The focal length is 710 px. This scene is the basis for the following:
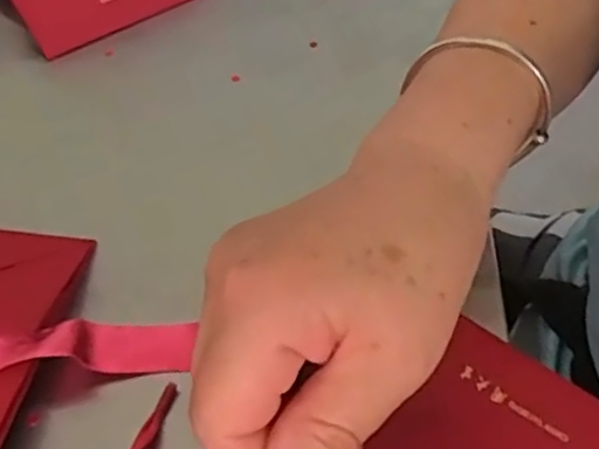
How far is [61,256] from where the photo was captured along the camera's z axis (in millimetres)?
321

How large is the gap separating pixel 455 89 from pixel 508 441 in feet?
0.407

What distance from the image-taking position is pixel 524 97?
0.834ft

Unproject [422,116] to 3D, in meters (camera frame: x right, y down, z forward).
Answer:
(0.042, -0.037, 0.241)

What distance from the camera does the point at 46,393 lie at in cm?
28.4

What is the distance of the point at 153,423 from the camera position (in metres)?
0.269

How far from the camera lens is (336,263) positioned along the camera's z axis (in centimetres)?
19.6

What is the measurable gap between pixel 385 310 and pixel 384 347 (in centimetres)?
1.0

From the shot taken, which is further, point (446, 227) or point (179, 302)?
point (179, 302)

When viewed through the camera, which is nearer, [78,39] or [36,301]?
[36,301]

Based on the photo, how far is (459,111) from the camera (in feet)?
0.778

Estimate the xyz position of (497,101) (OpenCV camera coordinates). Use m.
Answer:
(0.069, -0.043, 0.244)

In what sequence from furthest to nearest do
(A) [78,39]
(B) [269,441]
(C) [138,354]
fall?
(A) [78,39] → (C) [138,354] → (B) [269,441]

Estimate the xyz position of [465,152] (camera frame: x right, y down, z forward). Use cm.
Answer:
(5.3, -2.3, 22.6)

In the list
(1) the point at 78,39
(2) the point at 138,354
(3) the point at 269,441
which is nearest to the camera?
(3) the point at 269,441

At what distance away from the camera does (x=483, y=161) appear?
22.8 centimetres

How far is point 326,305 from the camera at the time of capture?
0.636 feet

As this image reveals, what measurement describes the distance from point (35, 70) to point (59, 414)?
0.232 metres

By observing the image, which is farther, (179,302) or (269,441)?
(179,302)

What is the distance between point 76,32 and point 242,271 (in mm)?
304

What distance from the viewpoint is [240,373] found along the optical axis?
0.191 meters

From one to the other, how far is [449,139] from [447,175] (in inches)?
0.66

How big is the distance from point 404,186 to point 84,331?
0.147m
